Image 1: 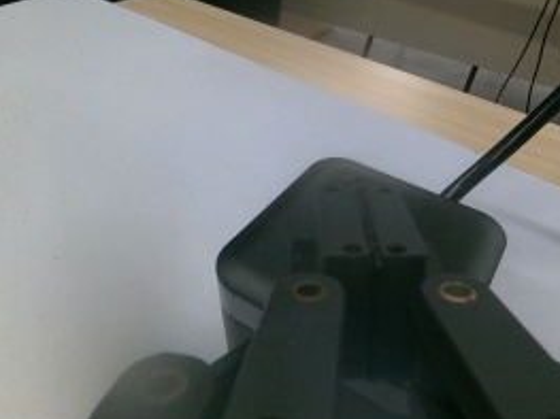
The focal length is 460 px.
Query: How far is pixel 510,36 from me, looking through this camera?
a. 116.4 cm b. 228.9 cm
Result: a
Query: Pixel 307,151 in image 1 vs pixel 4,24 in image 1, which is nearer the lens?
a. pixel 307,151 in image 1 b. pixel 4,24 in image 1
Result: a
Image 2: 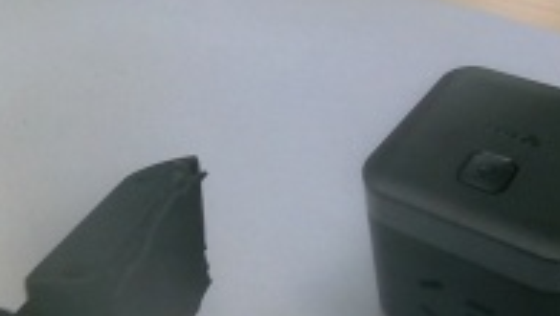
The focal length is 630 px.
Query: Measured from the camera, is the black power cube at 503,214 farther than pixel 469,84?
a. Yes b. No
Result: b
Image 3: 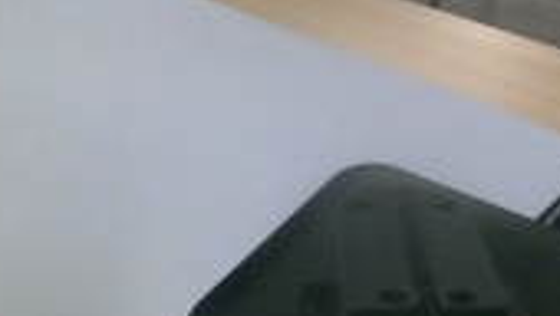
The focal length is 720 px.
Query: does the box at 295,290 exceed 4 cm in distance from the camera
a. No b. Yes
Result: b
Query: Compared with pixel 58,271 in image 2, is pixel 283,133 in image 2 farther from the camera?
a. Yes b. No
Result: a
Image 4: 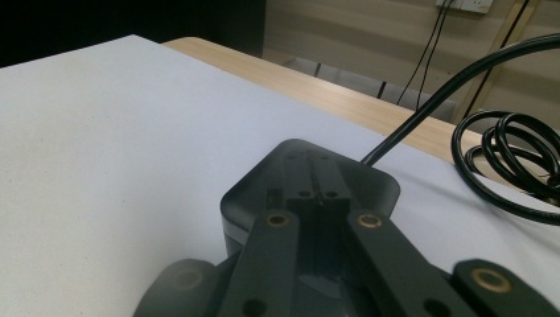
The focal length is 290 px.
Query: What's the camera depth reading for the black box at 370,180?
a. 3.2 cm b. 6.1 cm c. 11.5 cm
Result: c
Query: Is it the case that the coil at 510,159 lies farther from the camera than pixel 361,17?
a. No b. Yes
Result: a
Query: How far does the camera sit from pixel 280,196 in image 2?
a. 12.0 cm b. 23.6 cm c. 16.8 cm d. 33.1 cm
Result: b
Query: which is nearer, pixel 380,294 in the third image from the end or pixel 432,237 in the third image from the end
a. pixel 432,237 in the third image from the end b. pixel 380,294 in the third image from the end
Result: a
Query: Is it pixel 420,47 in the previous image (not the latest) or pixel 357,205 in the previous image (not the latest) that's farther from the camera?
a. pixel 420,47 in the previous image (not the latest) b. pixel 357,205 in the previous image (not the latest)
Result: a
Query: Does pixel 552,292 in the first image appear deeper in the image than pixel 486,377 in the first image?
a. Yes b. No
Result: a
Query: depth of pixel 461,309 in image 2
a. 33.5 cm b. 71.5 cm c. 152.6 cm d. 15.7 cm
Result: d
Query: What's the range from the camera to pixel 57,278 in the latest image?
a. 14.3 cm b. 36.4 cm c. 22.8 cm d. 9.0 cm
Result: a
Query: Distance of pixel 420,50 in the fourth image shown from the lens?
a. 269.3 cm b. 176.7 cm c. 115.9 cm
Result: c
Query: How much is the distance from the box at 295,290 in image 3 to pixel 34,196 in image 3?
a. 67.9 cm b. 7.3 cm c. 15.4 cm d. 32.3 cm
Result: c
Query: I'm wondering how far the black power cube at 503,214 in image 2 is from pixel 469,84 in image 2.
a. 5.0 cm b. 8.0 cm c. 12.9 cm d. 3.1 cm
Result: a
